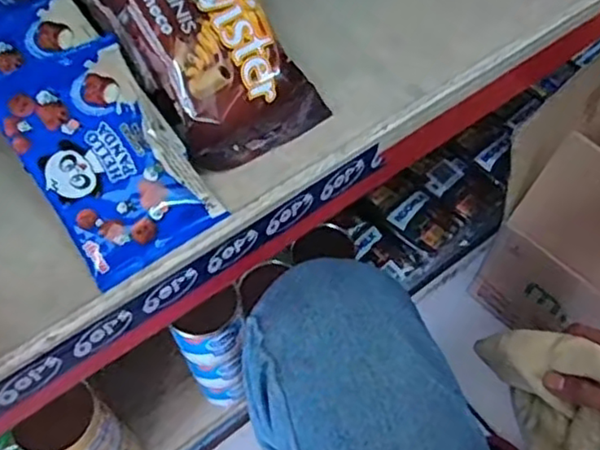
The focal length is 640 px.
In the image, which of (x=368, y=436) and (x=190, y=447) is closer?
(x=368, y=436)

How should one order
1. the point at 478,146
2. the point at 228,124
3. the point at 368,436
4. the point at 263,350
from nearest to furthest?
the point at 368,436 → the point at 263,350 → the point at 228,124 → the point at 478,146

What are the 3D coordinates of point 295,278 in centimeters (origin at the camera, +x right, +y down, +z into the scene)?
(-0.2, 3.2, 39.0)

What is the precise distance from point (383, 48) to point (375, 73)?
0.026 metres

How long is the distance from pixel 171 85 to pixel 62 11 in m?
0.089

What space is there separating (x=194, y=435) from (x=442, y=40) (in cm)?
54.1

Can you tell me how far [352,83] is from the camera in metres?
0.484

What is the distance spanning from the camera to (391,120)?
450 millimetres

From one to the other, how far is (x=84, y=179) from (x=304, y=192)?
0.455 ft

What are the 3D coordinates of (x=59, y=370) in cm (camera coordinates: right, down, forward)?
(-14.4, 8.7, 39.7)

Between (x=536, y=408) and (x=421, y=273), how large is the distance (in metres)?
0.294

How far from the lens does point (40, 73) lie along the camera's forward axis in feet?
1.360

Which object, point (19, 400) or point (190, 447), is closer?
point (19, 400)

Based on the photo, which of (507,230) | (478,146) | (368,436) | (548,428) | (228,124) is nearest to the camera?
(368,436)

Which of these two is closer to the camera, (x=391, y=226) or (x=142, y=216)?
(x=142, y=216)

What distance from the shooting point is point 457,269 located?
941mm

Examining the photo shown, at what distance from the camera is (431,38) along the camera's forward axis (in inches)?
20.13

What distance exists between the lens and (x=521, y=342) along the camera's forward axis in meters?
0.517

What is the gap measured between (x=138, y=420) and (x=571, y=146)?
57.5cm

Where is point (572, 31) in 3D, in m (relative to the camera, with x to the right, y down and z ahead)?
(0.226, -0.160, 0.513)

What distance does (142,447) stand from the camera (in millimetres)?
756

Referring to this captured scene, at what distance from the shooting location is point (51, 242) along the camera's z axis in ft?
1.332

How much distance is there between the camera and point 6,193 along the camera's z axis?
0.426 meters
